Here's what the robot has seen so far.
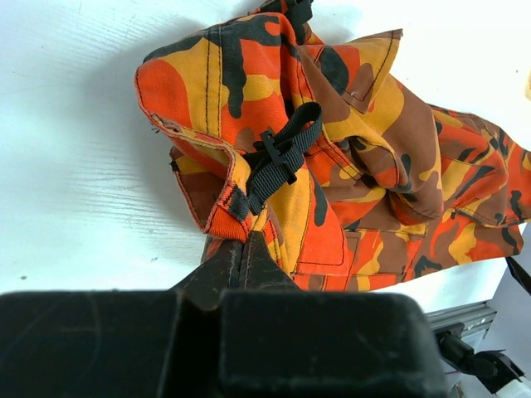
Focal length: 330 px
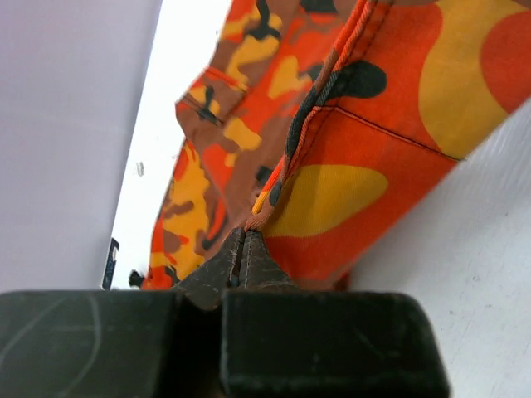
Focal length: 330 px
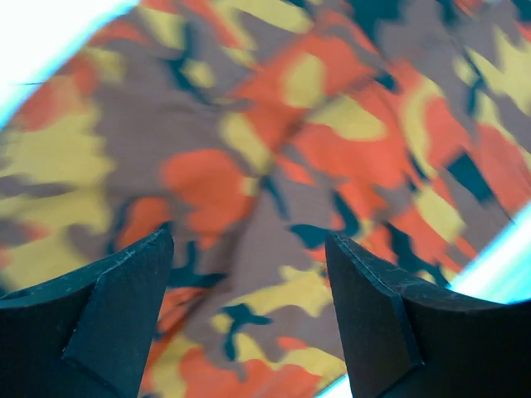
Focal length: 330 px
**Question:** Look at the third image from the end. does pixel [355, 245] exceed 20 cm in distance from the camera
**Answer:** Yes

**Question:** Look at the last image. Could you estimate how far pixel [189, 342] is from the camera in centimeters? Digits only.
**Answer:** 29.7

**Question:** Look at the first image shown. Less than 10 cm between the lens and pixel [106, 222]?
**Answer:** No

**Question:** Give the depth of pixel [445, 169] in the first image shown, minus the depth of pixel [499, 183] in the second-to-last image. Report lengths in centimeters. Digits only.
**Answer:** 19.4

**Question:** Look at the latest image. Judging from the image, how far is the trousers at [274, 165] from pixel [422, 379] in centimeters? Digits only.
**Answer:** 24.5

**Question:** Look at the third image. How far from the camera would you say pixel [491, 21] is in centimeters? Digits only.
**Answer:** 32.8

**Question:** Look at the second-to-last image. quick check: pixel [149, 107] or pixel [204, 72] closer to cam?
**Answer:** pixel [204, 72]

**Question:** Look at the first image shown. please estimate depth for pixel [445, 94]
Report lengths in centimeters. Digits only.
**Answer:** 45.9

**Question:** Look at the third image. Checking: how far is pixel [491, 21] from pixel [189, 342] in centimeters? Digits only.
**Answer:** 43.5

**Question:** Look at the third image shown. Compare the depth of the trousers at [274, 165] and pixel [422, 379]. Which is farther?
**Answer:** trousers at [274, 165]

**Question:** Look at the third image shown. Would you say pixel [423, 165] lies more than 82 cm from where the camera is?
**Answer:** No

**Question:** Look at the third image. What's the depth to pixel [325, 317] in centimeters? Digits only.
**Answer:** 34.3

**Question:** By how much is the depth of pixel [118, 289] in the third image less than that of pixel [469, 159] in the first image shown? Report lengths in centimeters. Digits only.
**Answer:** 33.8

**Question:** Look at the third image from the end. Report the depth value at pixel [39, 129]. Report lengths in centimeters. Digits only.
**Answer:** 22.6

